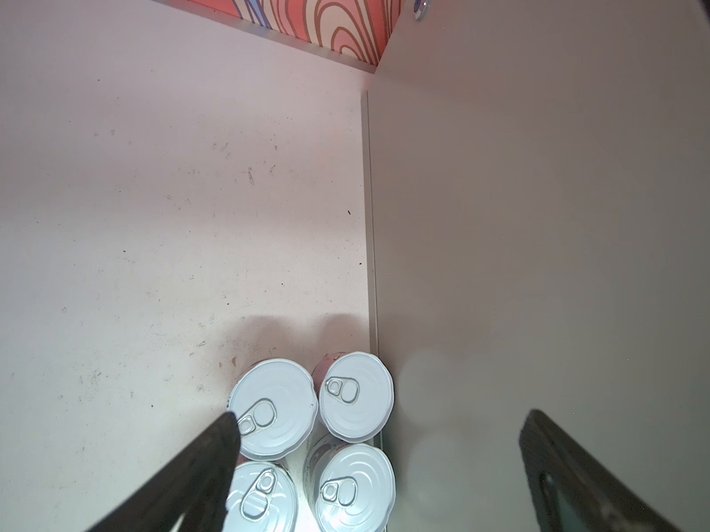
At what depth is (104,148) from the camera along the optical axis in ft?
1.090

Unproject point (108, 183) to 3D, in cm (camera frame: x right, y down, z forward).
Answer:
(-24.9, -7.9, 32.5)

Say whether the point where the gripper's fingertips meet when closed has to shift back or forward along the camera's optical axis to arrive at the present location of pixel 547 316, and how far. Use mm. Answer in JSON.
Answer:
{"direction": "forward", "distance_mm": 52}

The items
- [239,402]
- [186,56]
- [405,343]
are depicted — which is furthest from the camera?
[186,56]

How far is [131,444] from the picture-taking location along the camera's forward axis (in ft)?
0.915

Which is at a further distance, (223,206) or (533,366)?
(223,206)

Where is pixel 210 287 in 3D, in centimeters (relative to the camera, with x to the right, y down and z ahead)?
(-15.0, 2.1, 32.9)

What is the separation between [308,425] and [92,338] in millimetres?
207

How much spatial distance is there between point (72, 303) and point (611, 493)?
0.385 metres

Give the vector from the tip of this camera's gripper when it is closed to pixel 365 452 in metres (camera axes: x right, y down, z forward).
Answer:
(0.004, 0.110, 0.181)

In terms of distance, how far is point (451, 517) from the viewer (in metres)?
0.214

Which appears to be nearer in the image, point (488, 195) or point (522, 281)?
point (522, 281)

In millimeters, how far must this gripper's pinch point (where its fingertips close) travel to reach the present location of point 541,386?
104

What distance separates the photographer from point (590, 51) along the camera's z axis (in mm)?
129

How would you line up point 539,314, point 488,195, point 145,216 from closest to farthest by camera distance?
point 539,314, point 488,195, point 145,216

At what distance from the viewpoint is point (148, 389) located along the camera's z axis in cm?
29.2

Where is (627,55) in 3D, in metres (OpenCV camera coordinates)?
(0.114, -0.082, 0.113)

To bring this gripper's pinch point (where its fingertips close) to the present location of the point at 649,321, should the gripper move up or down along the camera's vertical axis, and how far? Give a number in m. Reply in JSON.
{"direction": "up", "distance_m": 0.030}

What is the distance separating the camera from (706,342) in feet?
0.291

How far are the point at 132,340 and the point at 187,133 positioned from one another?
220 mm

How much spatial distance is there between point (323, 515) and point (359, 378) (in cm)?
10.4

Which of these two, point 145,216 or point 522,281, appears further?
point 145,216

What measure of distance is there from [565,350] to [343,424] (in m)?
0.204

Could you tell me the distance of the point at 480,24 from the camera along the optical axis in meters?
0.205

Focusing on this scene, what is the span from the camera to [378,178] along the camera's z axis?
381 mm

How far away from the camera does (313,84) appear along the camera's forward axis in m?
0.436

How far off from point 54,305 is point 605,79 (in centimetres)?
42.4
